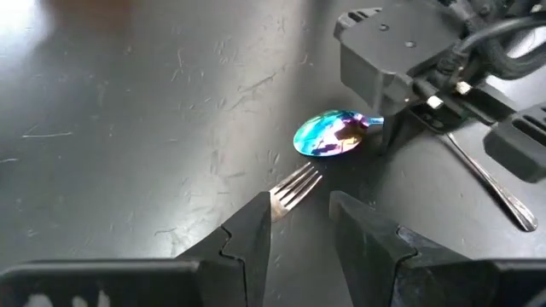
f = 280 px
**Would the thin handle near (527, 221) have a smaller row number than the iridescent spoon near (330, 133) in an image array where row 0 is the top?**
no

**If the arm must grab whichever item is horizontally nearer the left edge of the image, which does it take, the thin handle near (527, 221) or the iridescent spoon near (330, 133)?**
the iridescent spoon

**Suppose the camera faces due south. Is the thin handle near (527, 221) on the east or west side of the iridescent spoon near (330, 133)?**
west

